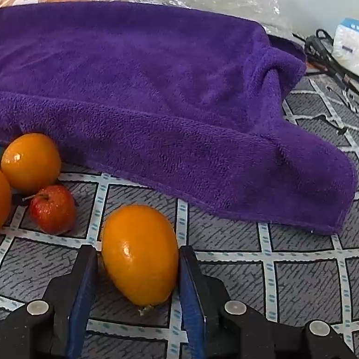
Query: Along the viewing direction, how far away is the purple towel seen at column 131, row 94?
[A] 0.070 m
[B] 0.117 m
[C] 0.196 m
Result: C
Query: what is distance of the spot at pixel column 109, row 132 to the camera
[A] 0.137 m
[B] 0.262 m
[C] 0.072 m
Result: A
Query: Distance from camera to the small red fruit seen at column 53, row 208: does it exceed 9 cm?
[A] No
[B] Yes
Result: B
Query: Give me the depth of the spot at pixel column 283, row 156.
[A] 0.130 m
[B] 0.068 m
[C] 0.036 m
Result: A
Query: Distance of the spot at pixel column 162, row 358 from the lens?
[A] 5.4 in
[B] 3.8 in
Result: B
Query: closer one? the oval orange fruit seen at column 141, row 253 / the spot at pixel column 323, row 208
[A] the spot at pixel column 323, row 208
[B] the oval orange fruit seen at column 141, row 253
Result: B
